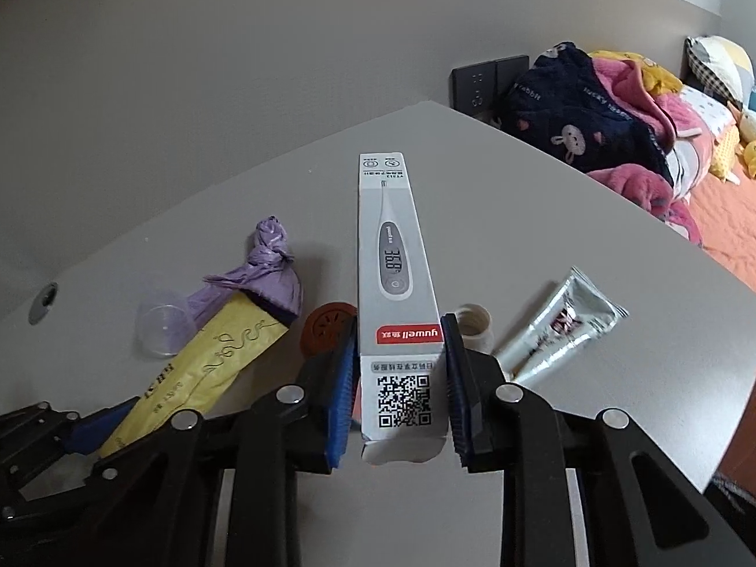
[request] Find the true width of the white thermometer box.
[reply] About 1.0 inches
